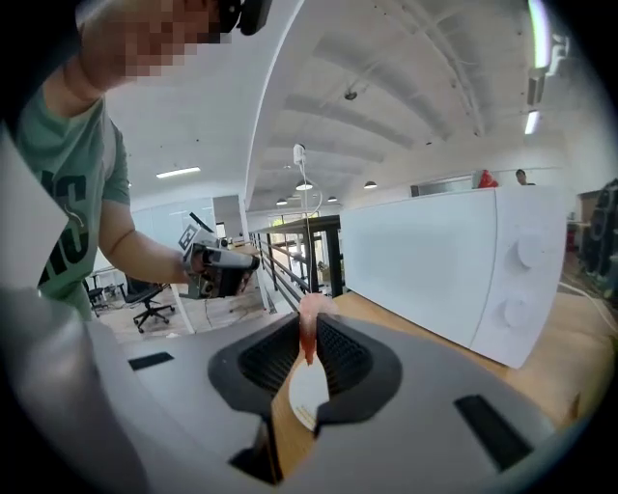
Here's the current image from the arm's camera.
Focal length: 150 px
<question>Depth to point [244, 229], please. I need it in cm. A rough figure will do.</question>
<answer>The camera is 476 cm from point [244, 229].</answer>
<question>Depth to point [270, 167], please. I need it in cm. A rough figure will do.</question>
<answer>The camera is 525 cm from point [270, 167].</answer>
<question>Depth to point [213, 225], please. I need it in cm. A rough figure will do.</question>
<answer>The camera is 426 cm from point [213, 225].</answer>
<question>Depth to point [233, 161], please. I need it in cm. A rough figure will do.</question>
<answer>The camera is 421 cm from point [233, 161].</answer>
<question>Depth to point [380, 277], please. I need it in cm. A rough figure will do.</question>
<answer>The camera is 32 cm from point [380, 277].</answer>
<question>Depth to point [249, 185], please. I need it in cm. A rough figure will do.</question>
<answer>The camera is 333 cm from point [249, 185].</answer>
